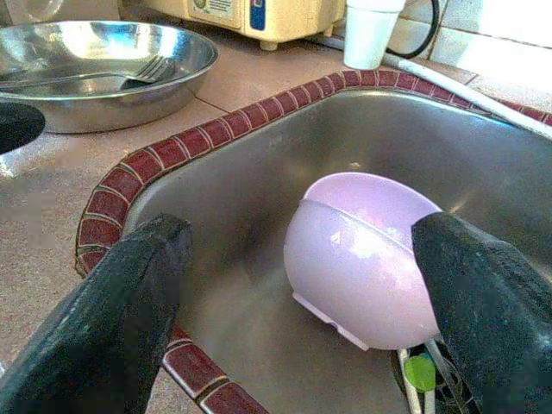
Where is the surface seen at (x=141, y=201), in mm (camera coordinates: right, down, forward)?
(-72, -1, 185)

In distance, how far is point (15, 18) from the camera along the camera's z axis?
12.42 inches

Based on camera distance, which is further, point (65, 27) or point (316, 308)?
point (65, 27)

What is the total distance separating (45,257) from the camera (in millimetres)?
140

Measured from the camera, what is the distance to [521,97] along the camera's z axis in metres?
0.324

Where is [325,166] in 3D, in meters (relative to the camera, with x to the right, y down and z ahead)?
(0.050, -0.036, 0.343)

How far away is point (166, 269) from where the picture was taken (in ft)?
0.257

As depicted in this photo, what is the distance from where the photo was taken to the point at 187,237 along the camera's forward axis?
95 millimetres

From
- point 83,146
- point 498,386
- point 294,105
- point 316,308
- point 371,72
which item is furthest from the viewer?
point 371,72

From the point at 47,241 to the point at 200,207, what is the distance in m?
0.099

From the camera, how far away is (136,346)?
0.064 meters

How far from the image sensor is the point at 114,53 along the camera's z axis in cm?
30.1

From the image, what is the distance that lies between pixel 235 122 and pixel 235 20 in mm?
150

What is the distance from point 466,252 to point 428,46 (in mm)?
384

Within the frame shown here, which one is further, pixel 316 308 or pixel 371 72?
pixel 371 72

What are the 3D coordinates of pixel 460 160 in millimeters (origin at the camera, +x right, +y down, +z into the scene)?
(174, -40, 321)

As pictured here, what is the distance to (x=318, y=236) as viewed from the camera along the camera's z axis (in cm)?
22.8

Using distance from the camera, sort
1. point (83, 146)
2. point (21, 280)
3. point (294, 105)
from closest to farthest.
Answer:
point (21, 280), point (83, 146), point (294, 105)

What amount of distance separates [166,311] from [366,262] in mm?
158

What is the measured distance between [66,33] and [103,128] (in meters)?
0.138

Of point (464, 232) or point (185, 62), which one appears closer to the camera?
point (464, 232)

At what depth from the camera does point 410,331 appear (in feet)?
0.715

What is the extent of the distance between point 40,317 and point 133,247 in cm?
7.5
